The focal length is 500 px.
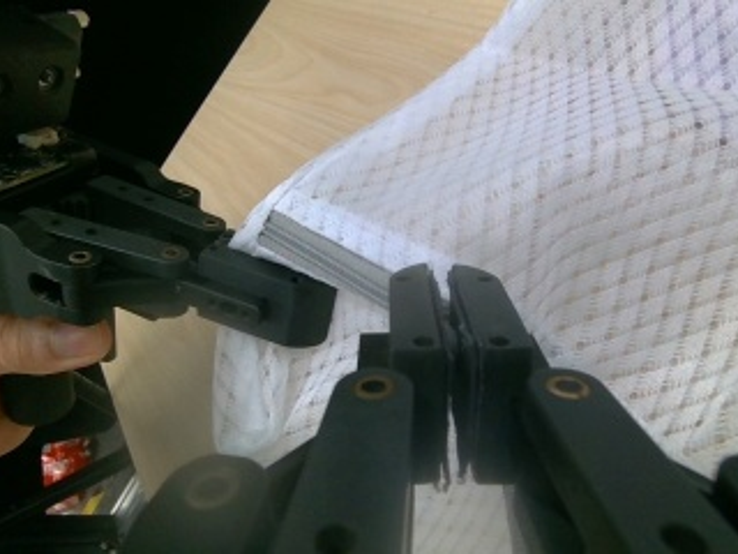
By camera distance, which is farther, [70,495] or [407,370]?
[70,495]

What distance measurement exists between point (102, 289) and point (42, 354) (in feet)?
0.115

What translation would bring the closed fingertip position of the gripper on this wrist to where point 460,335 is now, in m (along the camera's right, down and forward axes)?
(0.000, 0.003, -0.029)

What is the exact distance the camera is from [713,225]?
13.3 cm

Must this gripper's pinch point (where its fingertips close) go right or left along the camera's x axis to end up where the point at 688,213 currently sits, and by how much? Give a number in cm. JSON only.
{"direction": "right", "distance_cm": 7.5}

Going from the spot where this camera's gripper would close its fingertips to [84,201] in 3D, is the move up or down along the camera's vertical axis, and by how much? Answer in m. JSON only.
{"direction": "up", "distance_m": 0.032}

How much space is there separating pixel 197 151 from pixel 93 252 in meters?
0.265

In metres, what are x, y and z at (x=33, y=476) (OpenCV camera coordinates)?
(-0.962, 0.574, 1.485)

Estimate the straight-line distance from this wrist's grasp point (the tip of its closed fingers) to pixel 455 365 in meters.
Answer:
0.031

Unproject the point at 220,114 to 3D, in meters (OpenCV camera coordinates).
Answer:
(-0.113, -0.124, 0.388)

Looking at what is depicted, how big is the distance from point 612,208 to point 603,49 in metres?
0.062

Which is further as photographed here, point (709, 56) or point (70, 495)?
point (70, 495)

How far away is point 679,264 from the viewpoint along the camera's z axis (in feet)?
0.444

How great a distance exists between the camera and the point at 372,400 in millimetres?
66

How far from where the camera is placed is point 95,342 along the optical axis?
16.2 centimetres

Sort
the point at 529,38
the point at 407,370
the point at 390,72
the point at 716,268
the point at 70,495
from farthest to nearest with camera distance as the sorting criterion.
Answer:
the point at 70,495
the point at 390,72
the point at 529,38
the point at 716,268
the point at 407,370

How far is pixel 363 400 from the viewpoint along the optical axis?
0.066 metres

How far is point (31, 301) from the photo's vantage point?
14.7cm

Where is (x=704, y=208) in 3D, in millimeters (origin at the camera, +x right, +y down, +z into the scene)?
(94, -19, 135)

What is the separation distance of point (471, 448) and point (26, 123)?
0.181 metres

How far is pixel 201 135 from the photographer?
1.293 feet

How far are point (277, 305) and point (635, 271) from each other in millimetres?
105

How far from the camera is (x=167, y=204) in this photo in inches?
7.00

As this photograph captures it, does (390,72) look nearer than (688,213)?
No

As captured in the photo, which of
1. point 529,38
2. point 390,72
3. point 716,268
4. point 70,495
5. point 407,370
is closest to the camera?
point 407,370

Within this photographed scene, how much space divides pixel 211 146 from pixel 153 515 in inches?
14.19

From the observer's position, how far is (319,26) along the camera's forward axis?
1.102 feet
